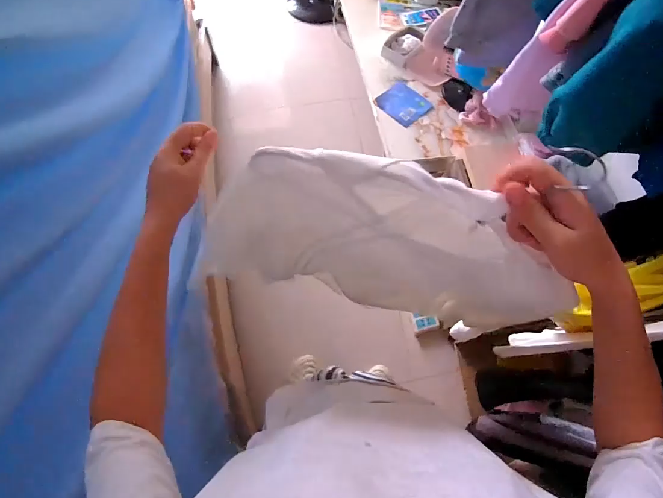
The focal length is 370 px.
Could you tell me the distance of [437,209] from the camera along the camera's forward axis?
0.29 metres

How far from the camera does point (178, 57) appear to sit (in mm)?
831

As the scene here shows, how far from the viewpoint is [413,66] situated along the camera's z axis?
111.1 cm

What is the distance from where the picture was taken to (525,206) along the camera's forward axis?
0.799 feet

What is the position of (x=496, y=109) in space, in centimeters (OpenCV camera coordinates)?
(30.0, -27.0, 61.4)

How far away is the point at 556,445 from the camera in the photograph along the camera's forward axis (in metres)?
0.60

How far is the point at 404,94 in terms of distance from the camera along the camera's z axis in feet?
3.63

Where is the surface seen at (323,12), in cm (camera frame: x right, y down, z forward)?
(-7.3, -121.8, 162.8)

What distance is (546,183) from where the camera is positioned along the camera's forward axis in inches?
9.06

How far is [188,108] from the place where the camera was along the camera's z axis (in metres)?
0.86

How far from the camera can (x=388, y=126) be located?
1.10 metres
